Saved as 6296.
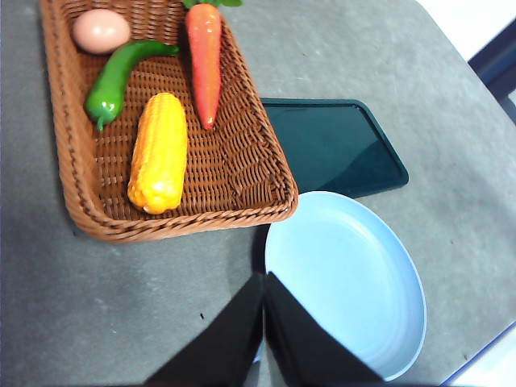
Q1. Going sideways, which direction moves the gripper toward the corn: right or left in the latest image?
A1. left

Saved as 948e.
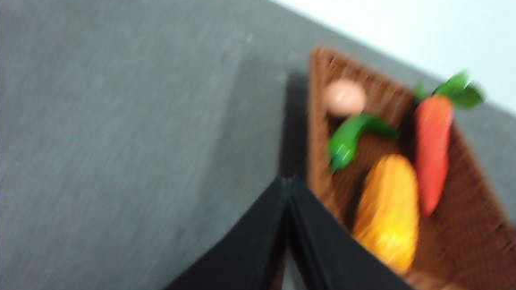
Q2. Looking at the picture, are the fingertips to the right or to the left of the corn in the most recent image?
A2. left

